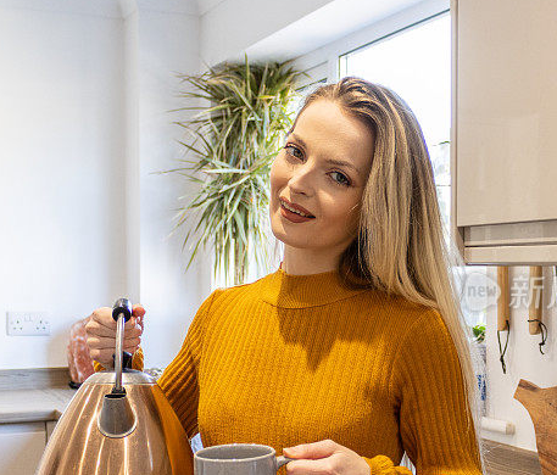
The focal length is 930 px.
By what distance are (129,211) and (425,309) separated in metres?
2.40

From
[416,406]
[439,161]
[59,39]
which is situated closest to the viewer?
[416,406]

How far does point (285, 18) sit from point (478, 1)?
133 centimetres

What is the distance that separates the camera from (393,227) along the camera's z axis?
3.77 ft

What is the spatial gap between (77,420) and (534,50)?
34.6 inches

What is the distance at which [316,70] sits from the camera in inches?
121

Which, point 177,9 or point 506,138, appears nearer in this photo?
point 506,138

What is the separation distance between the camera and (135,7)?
10.9ft

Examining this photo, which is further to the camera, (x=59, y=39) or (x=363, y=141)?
(x=59, y=39)

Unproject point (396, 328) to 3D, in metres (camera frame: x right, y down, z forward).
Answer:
(0.14, 0.11, 1.13)

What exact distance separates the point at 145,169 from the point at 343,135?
2210mm

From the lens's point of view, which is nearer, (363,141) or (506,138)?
(363,141)

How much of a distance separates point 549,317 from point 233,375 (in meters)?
0.93

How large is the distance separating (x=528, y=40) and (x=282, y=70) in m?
1.84

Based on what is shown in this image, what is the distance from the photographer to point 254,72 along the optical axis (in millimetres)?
3258

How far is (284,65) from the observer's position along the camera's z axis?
323cm

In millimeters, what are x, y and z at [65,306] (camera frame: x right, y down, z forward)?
(-768, 248, 3319)

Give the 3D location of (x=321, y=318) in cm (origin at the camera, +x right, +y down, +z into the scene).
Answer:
(5, 10, 120)

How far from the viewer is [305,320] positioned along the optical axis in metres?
1.21

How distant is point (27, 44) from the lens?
3.31 metres

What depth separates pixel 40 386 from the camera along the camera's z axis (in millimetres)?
3236

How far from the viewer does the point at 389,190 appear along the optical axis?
3.77 ft

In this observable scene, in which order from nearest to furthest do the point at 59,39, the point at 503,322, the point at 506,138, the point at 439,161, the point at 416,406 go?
the point at 416,406
the point at 506,138
the point at 503,322
the point at 439,161
the point at 59,39
